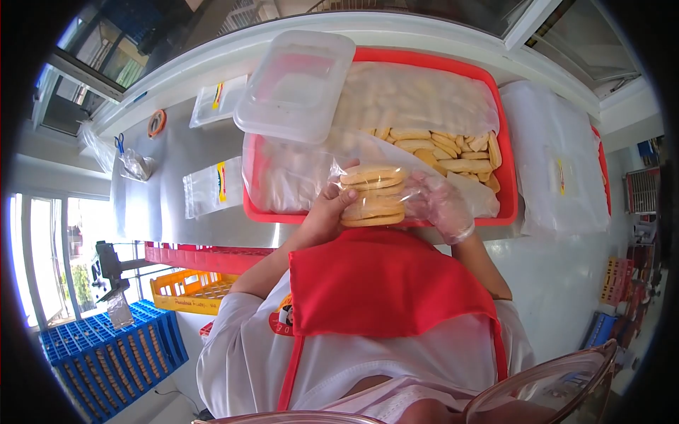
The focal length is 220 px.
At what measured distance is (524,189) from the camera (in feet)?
1.392

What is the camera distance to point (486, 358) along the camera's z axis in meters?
0.149

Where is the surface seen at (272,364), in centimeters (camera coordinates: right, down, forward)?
(-6.7, 14.1, 15.9)

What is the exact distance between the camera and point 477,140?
429mm

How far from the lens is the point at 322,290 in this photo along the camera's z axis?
0.727ft

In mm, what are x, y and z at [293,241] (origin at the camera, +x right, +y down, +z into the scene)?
(-81, 44, 338)

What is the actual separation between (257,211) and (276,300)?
0.234 m

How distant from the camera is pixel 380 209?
0.321 meters

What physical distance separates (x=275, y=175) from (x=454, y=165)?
0.387 m

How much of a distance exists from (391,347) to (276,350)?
0.110 m

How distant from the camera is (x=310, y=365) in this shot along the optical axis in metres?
0.159

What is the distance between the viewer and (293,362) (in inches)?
6.30

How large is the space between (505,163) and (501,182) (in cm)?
4.8

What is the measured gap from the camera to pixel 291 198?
1.384 feet

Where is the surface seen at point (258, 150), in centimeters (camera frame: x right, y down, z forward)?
(-17.9, -13.3, 41.7)

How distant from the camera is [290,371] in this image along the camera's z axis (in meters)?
0.153
